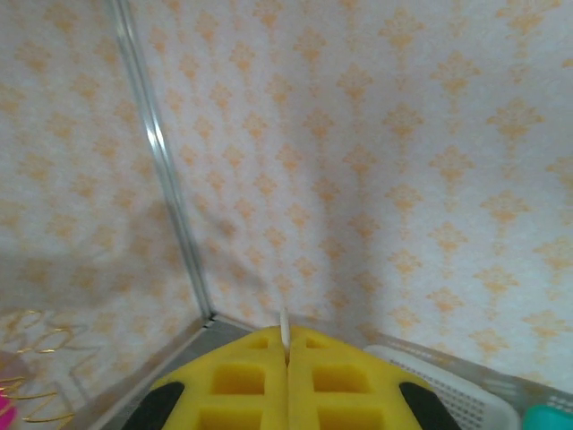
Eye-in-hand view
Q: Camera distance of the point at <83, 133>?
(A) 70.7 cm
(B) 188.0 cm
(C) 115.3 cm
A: (A) 70.7 cm
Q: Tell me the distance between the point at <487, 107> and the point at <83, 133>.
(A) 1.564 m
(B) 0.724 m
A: (B) 0.724 m
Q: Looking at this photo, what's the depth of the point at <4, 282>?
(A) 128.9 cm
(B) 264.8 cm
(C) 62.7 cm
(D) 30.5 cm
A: (C) 62.7 cm
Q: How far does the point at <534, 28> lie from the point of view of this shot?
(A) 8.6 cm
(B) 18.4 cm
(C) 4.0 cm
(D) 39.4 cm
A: (D) 39.4 cm
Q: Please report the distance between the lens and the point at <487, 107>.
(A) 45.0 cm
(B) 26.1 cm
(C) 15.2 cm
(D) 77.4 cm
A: (A) 45.0 cm
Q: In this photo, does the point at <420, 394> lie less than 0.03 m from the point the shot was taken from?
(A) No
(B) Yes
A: (A) No
